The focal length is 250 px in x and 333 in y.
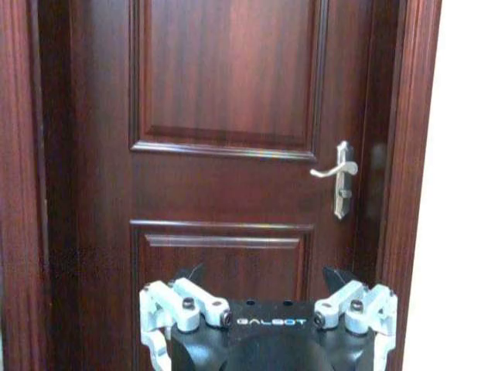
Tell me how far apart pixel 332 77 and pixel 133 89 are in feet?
1.438

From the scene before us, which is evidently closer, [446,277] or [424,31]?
[424,31]

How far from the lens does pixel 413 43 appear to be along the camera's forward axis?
493 millimetres

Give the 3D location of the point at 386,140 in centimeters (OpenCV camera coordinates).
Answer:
(28.6, -7.3, 52.1)

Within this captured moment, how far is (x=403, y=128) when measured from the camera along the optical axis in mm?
505

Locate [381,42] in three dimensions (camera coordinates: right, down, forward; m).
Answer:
(0.284, -0.233, 0.538)

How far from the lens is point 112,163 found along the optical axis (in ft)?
1.809

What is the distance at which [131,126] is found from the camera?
0.547m

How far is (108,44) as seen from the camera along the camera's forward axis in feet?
1.717

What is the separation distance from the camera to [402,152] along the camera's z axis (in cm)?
51.4

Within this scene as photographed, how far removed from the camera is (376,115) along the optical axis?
551mm

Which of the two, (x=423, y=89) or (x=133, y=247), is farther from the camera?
(x=133, y=247)

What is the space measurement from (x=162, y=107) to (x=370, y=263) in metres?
0.520

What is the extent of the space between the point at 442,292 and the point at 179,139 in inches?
25.92

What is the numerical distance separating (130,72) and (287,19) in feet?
1.140

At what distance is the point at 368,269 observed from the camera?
0.563 metres

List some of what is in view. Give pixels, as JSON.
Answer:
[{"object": "dark wooden door", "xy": [224, 154]}]
